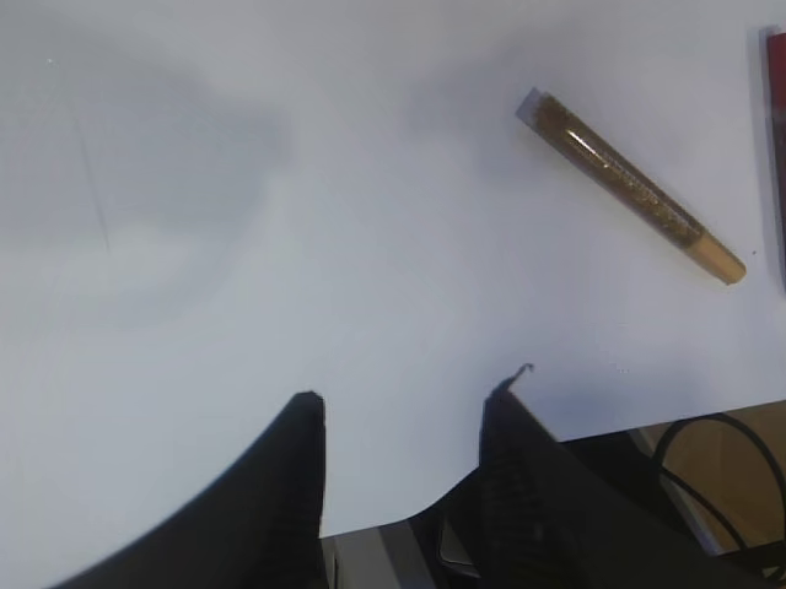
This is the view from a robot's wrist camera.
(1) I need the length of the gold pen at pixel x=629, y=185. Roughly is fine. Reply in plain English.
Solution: The true length of the gold pen at pixel x=629, y=185, not its pixel size, is 14 cm.
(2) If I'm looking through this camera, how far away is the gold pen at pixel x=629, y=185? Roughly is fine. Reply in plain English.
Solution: The z-distance from the camera to the gold pen at pixel x=629, y=185 is 27 cm.
